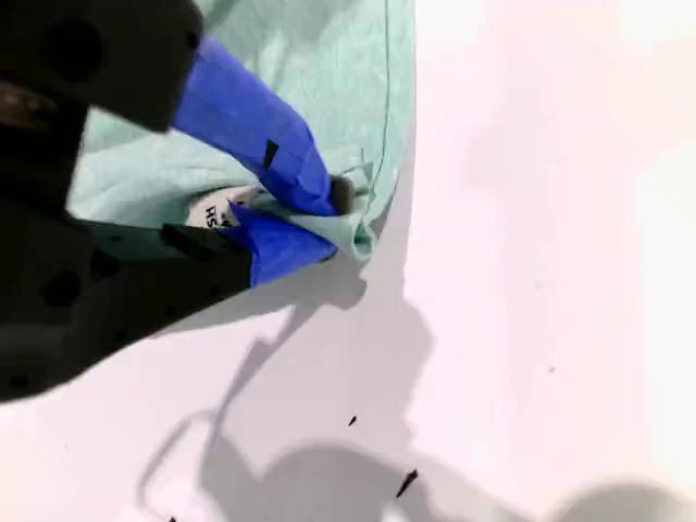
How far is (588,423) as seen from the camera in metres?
0.092

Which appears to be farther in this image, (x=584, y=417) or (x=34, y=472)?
(x=34, y=472)

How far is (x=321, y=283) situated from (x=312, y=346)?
0.019m

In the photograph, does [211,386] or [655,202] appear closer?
[655,202]

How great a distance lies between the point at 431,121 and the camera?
0.122m

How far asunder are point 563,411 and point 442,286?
37mm

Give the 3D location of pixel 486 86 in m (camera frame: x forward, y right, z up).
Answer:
(0.117, 0.028, 0.045)

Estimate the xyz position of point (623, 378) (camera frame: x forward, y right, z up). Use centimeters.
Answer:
(9.1, 4.8, -2.7)

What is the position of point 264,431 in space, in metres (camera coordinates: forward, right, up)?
(0.126, -0.029, -0.053)

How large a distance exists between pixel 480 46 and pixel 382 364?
0.300 ft

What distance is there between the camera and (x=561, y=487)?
0.302 ft

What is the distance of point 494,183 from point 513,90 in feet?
0.083

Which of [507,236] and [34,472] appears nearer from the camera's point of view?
[507,236]

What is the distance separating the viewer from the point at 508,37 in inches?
4.60

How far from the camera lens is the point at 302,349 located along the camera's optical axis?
0.126m

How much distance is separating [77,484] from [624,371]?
168mm

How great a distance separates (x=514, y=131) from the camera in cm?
11.1

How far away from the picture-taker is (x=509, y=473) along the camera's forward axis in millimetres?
97

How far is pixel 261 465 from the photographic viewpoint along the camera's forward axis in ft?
0.409

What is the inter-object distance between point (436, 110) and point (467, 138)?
0.013m

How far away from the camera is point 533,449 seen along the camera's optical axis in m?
0.096
